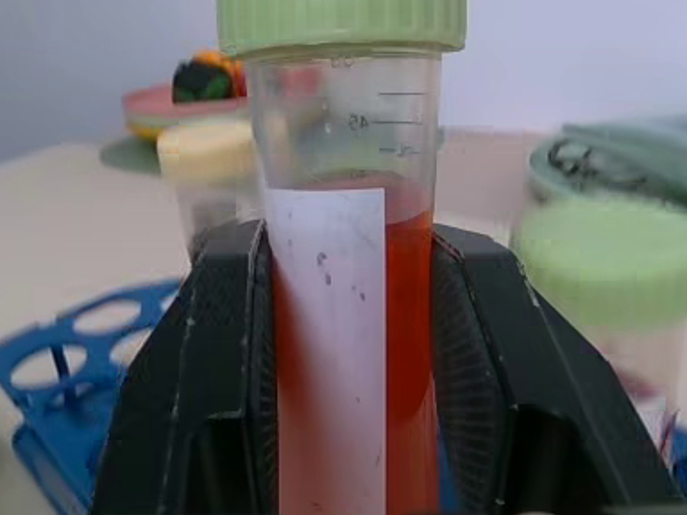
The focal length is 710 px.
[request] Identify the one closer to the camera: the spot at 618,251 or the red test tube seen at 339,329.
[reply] the red test tube seen at 339,329
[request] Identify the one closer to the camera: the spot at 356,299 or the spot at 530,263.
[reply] the spot at 356,299
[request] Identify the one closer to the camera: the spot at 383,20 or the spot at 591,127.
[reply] the spot at 383,20
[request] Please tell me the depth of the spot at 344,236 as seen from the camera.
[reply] 8.7 centimeters
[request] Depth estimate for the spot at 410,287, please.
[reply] 9.3 centimeters
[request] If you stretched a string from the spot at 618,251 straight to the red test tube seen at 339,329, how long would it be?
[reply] 5.7 centimeters
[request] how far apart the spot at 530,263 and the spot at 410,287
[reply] 3.7 centimeters
